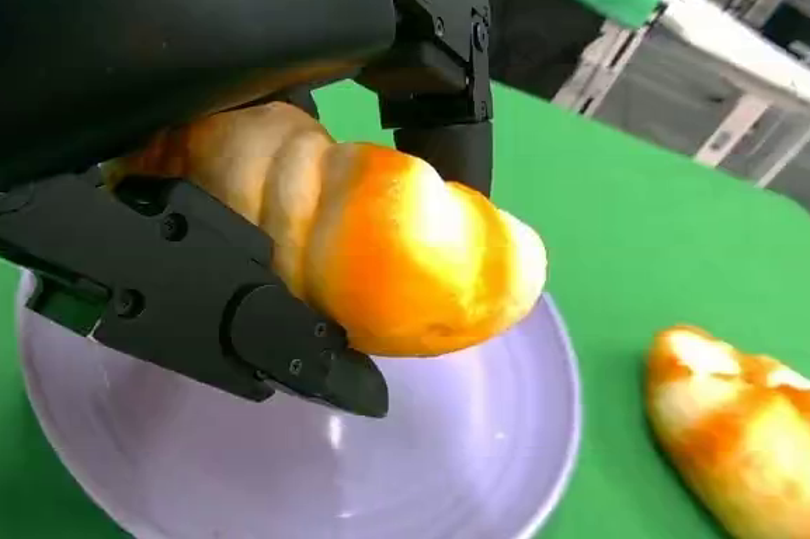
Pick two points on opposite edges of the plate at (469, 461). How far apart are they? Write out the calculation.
Actual size ≈ 16.7 cm
Edges: (31, 404), (580, 427)
Size in the image = sqrt((580 - 31)^2 + (427 - 404)^2) = 549 px
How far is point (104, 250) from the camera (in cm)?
7.2
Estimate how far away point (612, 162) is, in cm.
47.9
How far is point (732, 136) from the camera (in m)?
1.136
